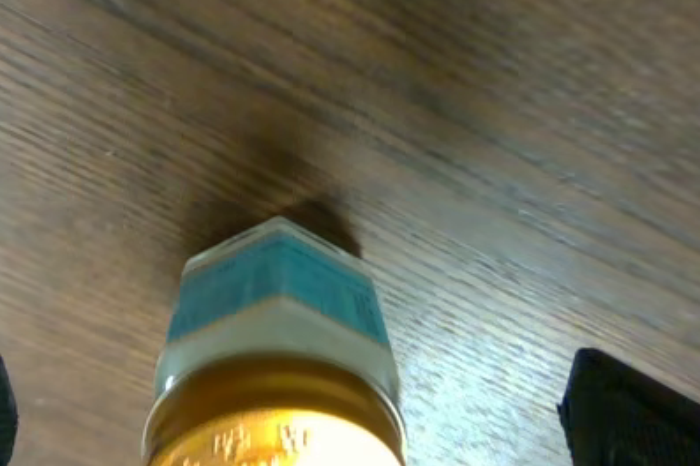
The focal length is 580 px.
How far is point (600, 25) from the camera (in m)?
0.105
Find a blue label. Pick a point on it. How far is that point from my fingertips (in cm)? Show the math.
Where the fingertips would meet: at (289, 385), depth ~ 9.5 cm
Blue label: at (279, 267), depth ~ 9.8 cm
Forward = object depth - fingertip depth = 9.8 - 9.5 = 0.3 cm
Right of the fingertips ~ -0.2 cm
Down from the fingertips ~ -1.9 cm
Distance = sqrt(forward**2 + right**2 + down**2) = sqrt(0.3**2 + (-0.2)**2 + (-1.9)**2) = 1.9 cm
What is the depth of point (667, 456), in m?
0.070
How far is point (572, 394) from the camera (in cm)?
9.5
